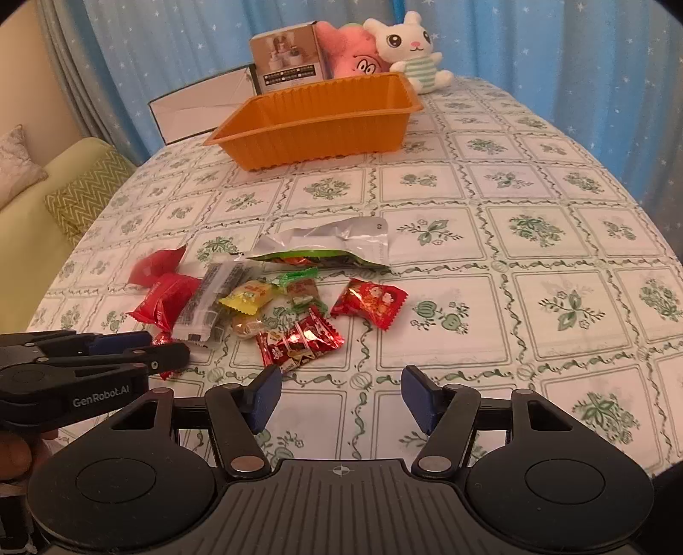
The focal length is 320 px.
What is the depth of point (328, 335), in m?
0.202
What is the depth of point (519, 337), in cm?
18.2
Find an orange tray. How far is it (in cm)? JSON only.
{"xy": [345, 116], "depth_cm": 31.0}
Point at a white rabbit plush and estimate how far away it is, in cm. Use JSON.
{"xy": [404, 45], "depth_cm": 45.1}
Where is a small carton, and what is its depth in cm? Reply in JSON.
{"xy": [288, 56], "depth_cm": 50.3}
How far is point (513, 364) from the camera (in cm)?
17.1
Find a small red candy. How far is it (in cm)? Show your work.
Pixel: (378, 303)
Edges: (340, 295), (398, 310)
Apparent size = √((398 − 340)² + (310 − 295)²) = 60 px
Actual size ≈ 4.0 cm
Depth = focal length × actual size / apparent size = 320 × 4.0 / 60 = 21.3 cm
